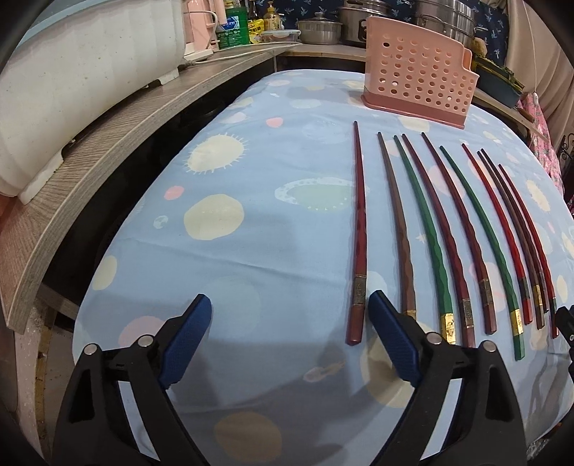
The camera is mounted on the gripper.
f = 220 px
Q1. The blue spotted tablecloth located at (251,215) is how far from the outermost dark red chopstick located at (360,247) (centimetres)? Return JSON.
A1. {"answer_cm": 7.9}

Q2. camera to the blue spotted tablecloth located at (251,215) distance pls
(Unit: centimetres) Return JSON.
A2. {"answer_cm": 16.0}

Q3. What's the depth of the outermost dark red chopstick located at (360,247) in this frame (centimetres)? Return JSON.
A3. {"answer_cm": 13.7}

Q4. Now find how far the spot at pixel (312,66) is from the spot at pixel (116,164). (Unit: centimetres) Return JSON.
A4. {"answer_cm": 65.3}

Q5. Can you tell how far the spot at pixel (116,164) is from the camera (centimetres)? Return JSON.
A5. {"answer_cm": 13.9}

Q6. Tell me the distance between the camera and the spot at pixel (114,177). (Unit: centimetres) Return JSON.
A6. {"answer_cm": 42.2}

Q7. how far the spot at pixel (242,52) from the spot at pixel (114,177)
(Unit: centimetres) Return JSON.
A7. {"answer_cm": 43.9}

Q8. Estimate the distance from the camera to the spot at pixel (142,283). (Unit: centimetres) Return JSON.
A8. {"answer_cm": 12.9}

